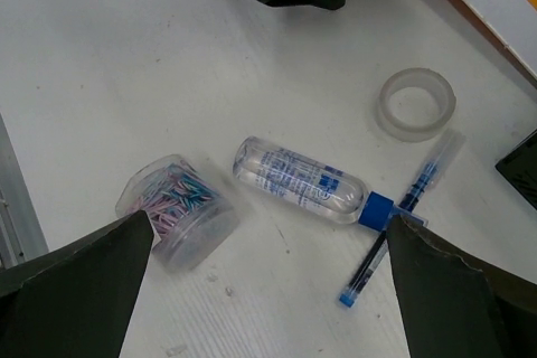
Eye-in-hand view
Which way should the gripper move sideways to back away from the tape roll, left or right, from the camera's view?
Left
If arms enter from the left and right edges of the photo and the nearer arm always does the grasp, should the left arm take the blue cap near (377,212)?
No
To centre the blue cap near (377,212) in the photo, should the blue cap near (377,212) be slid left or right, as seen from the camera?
Left
